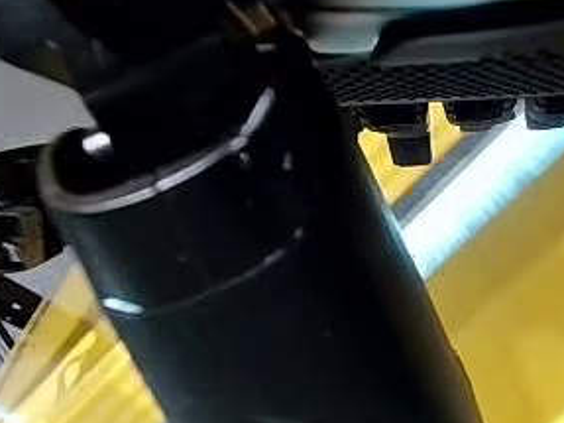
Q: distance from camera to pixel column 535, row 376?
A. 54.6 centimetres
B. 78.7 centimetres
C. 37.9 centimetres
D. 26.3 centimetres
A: A. 54.6 centimetres
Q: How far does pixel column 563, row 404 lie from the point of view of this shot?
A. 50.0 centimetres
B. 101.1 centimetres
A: A. 50.0 centimetres
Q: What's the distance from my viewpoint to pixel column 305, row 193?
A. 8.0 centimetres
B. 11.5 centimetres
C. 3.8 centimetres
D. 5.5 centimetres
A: D. 5.5 centimetres
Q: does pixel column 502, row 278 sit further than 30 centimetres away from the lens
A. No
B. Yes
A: B. Yes
